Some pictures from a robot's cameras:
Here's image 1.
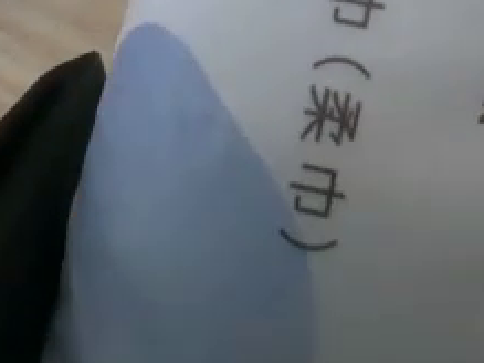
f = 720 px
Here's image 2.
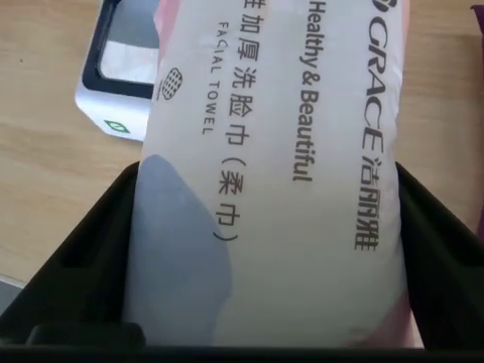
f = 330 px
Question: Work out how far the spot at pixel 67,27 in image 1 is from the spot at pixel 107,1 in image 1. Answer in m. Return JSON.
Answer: {"result_m": 0.013}

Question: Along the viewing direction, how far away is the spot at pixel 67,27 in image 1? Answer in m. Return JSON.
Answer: {"result_m": 0.195}

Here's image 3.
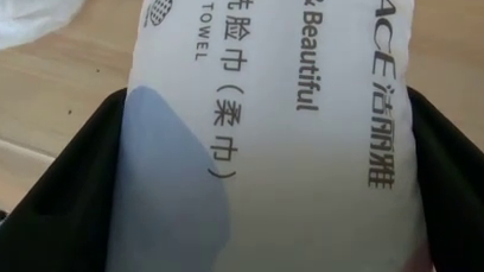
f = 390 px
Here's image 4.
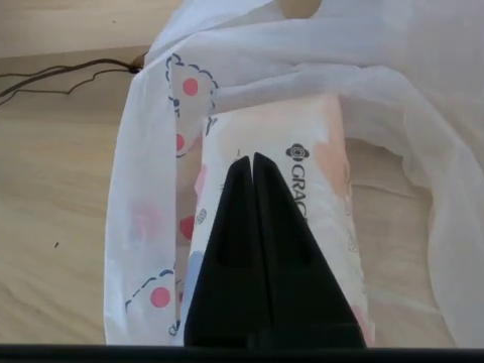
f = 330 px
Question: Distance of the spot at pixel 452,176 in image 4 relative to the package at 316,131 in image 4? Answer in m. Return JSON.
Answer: {"result_m": 0.106}

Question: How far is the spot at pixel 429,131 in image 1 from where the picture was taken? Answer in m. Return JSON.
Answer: {"result_m": 0.077}

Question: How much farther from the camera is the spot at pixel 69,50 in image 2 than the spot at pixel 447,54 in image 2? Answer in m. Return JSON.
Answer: {"result_m": 0.069}

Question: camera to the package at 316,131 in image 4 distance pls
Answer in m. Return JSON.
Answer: {"result_m": 0.188}

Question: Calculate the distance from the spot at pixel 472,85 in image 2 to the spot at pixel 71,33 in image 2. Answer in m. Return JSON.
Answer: {"result_m": 0.387}

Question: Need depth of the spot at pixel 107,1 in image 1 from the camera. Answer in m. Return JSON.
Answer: {"result_m": 0.193}

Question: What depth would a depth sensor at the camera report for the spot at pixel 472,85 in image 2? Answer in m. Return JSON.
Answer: {"result_m": 0.267}

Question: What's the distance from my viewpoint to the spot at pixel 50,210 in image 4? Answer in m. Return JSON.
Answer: {"result_m": 0.385}

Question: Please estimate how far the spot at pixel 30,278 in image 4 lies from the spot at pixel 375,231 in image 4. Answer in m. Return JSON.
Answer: {"result_m": 0.332}

